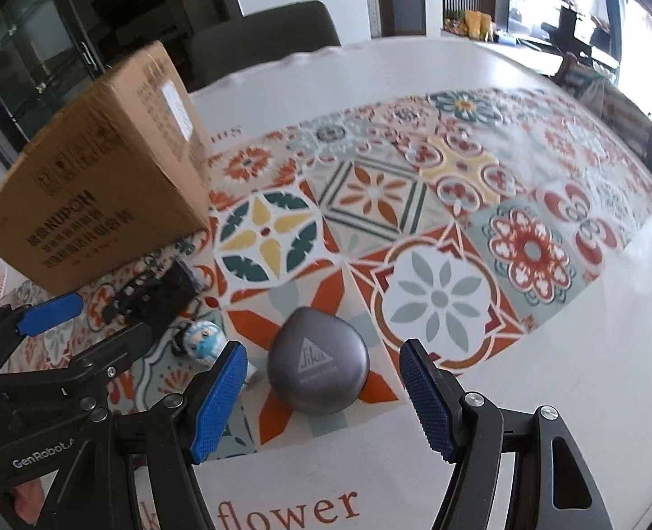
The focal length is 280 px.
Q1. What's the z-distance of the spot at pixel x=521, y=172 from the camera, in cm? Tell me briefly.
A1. Close to 21.0 centimetres.

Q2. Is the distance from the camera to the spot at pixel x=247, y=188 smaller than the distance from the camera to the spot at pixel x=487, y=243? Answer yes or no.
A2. no

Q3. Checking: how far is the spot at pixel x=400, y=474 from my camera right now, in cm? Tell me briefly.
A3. Close to 11.6 centimetres.

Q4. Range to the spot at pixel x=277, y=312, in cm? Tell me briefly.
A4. Its depth is about 17.7 centimetres.

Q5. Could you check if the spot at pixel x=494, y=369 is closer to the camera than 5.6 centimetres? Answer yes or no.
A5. no

